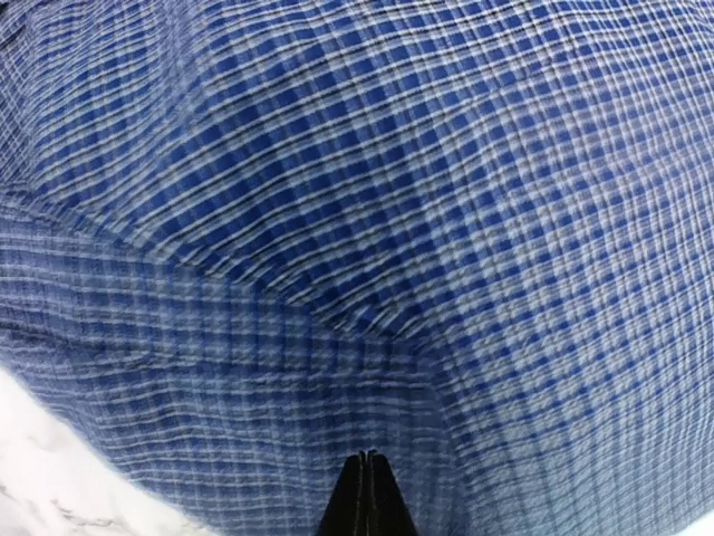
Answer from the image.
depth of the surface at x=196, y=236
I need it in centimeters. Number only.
9.4

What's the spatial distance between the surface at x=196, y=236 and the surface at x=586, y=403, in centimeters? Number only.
12.2

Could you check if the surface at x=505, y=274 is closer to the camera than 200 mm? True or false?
true

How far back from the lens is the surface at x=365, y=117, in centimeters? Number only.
8.8

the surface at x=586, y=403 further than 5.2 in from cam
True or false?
false

